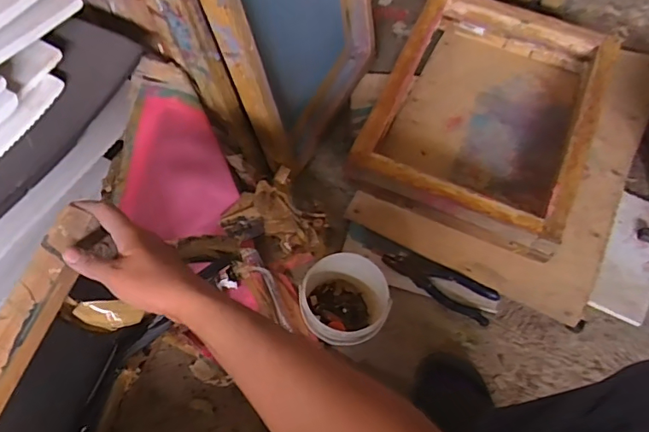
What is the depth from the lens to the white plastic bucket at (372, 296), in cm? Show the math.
Edges: (343, 252), (343, 347)
Actual size parallel to the image plane ≈ 14.8 cm
Size in the image = 347 − 252 = 95 px
Focal length ≈ 490 px
Depth = focal length × actual size / size in the image = 490 × 14.8 / 95 = 76.3 cm
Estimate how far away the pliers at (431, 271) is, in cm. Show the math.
Edges: (381, 258), (485, 312)
Actual size parallel to the image plane ≈ 19.8 cm
Size in the image = √((485 − 381)² + (312 − 258)²) = 117 px
Depth = focal length × actual size / size in the image = 490 × 19.8 / 117 = 82.9 cm
